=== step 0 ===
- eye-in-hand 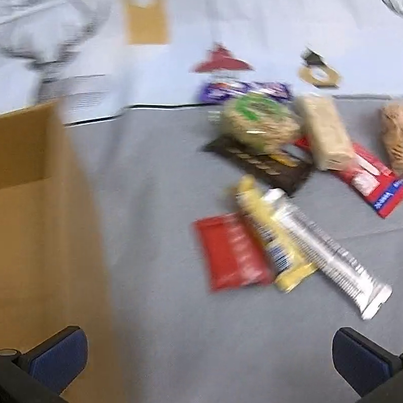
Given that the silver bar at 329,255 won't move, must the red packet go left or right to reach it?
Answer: right
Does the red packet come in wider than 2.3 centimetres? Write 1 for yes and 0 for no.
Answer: 1
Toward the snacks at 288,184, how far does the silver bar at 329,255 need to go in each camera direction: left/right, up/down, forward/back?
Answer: 3 centimetres to the left, then 7 centimetres up, then 4 centimetres forward
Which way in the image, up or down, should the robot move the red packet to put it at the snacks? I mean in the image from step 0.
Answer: up
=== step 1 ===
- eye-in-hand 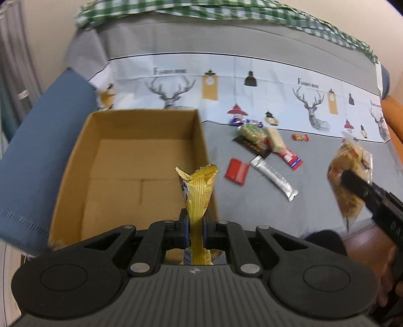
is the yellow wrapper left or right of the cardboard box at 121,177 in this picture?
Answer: right
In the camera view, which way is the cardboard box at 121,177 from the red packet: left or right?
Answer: left
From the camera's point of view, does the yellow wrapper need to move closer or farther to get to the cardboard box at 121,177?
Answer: farther
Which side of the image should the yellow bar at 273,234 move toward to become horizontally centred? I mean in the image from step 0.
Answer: left
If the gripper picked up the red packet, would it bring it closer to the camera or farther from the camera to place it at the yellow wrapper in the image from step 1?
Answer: closer
